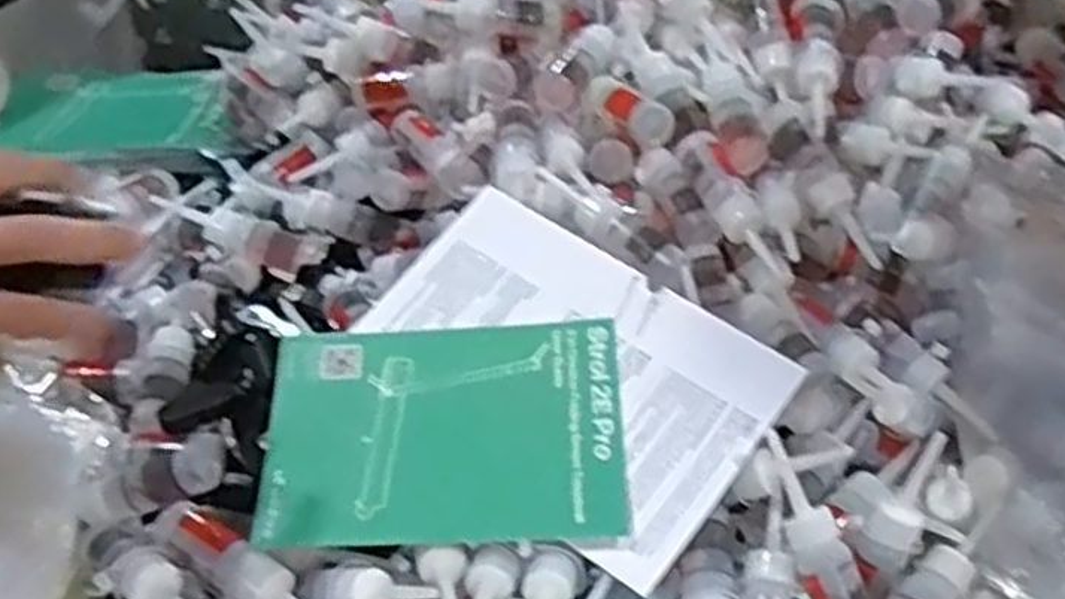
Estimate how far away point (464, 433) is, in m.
0.53
